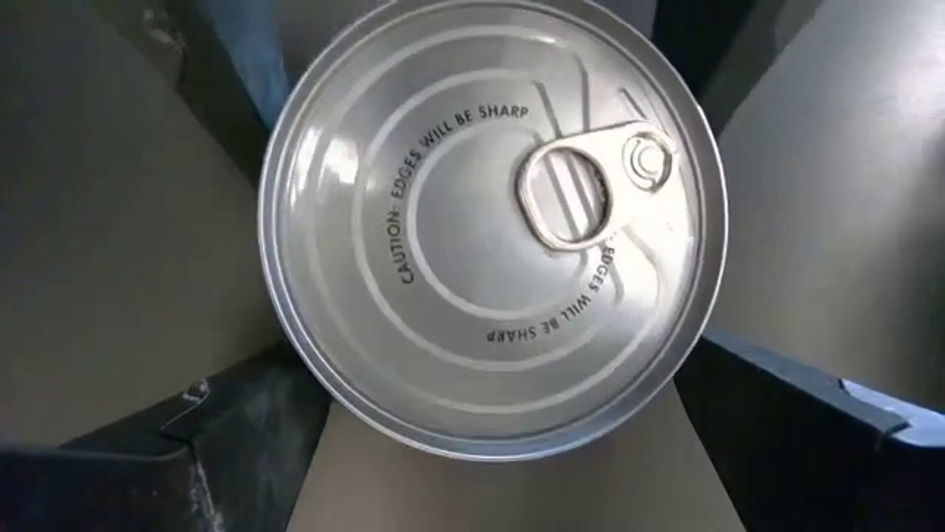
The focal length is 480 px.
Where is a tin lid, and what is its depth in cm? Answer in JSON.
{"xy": [493, 322], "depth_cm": 7.7}
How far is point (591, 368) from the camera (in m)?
0.081
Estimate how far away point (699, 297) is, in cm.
8.3
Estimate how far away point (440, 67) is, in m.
0.075
